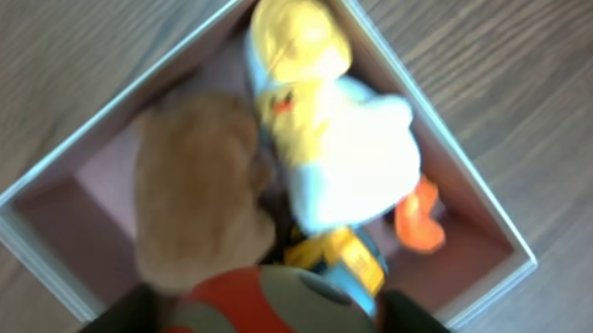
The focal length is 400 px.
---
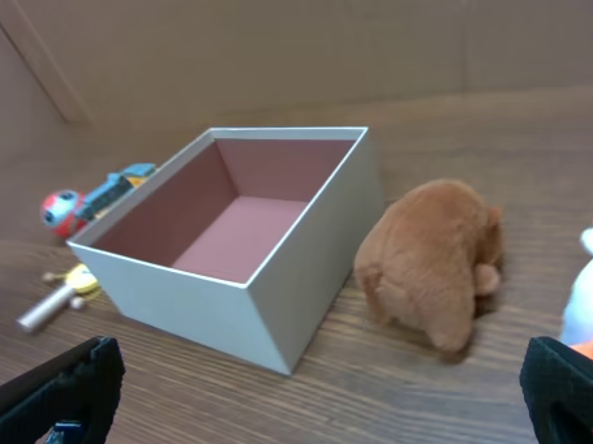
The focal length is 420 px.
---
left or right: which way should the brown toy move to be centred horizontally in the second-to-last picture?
right
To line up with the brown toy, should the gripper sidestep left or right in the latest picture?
right
